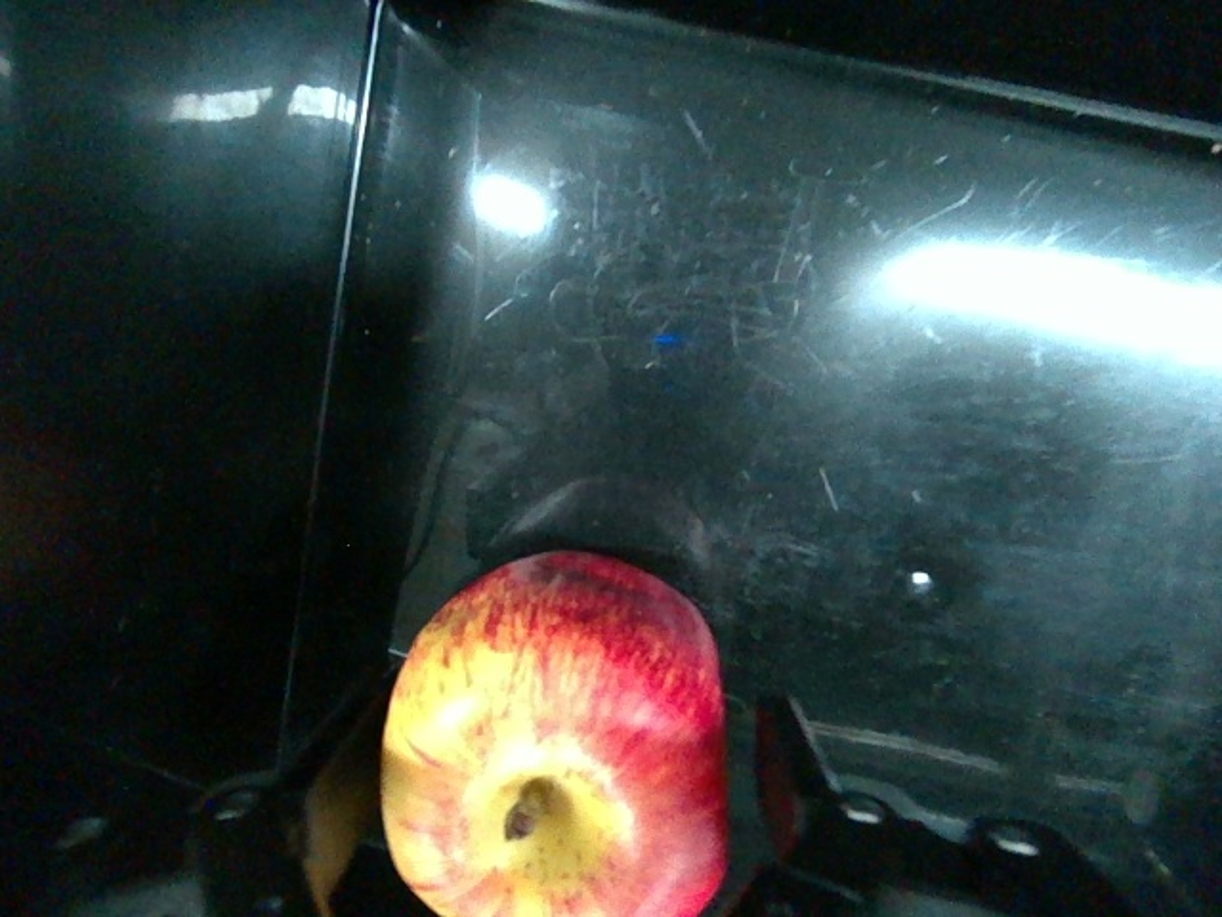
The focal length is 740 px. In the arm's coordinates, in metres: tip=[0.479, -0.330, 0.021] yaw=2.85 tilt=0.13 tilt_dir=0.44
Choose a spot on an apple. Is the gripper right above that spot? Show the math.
Apple: pixel (554, 736)
Spot straight below the gripper: (570, 746)
Gap right in the picture ≈ 0.006 m (as if seen from straight overhead; perspective puts the point's pixel left of the landing spot)
Gap up in the picture ≈ 0.027 m
Picture right, in the arm's axes = (cos(yaw), sin(yaw)) = (cos(2.85), sin(2.85)) = (-0.958, 0.287)
Picture up, in the arm's axes = (-sin(yaw), cos(yaw)) = (-0.287, -0.958)
Move = gap right * picture right + gap up * picture up = 0.006 * (-0.958, 0.287) + 0.027 * (-0.287, -0.958) = (-0.013, -0.024) m
New position = tip + move = (0.479, -0.330) + (-0.013, -0.024) = (0.466, -0.354) m
Distance to move = sqrt((-0.013)^2 + (-0.024)^2) = 0.027 m
Lined up (within 0.02 m)? 0.027 >= 0.02, so no
